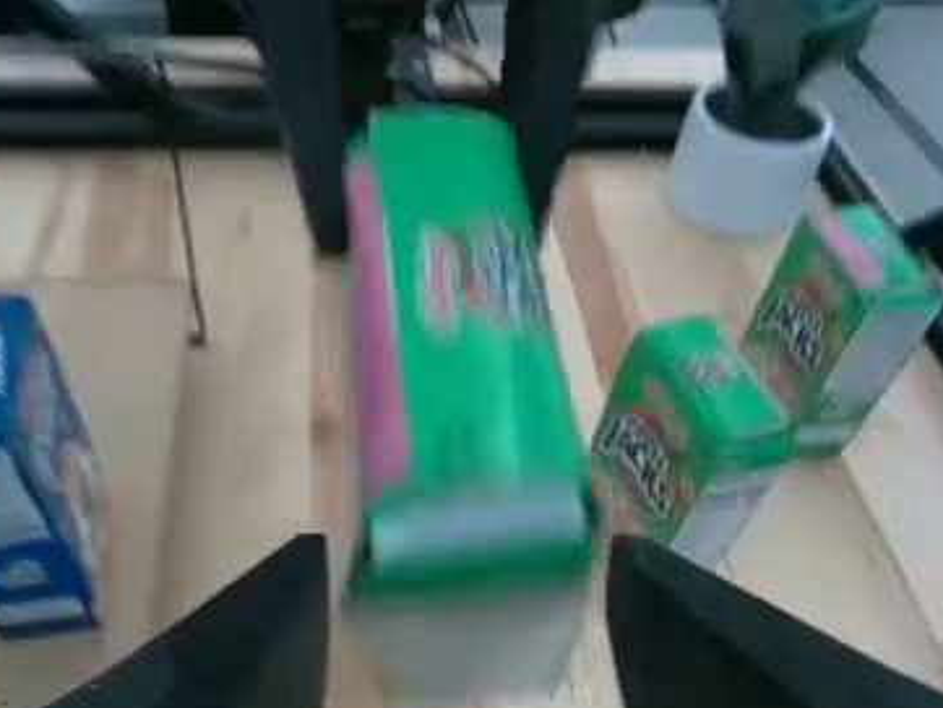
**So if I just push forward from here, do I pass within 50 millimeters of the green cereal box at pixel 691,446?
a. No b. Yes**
a

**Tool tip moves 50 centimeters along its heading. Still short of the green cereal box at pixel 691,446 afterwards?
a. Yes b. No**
b

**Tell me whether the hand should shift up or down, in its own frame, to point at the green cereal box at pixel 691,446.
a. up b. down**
b

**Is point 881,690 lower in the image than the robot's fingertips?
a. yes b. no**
a

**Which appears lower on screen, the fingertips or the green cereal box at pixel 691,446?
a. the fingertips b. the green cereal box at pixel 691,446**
a

